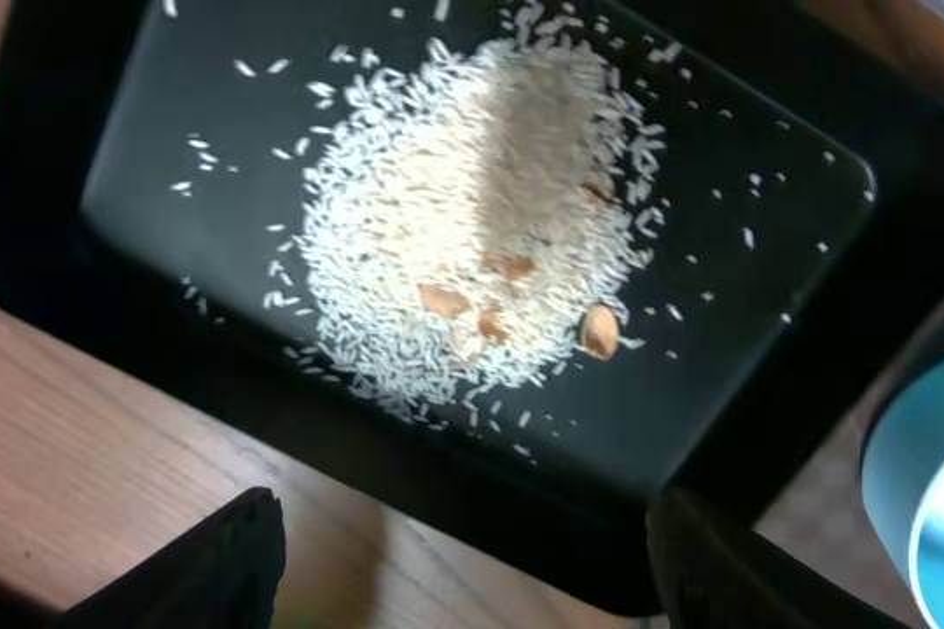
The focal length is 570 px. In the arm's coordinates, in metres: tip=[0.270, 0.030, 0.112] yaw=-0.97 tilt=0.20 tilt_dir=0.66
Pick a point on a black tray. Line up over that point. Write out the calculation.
Black tray: at (21, 228)
Where the gripper would land: (464, 327)
Error right in the image ≈ -0.148 m
Error up in the image ≈ 0.036 m
Image right, in the arm's axes = (cos(yaw), sin(yaw)) = (cos(-0.97), sin(-0.97)) = (0.565, -0.825)
Image up, in the arm's axes = (-sin(yaw), cos(yaw)) = (0.825, 0.565)
Move = error right × image right + error up × image up = -0.148 × (0.565, -0.825) + 0.036 × (0.825, 0.565) = (-0.054, 0.142) m
New position = tip + move = (0.270, 0.030) + (-0.054, 0.142) = (0.216, 0.172) m
Distance to move = √((-0.054)² + 0.142²) = 0.152 m
Lined up before moving (within 0.02 m)? 0.152 ≥ 0.02, so no
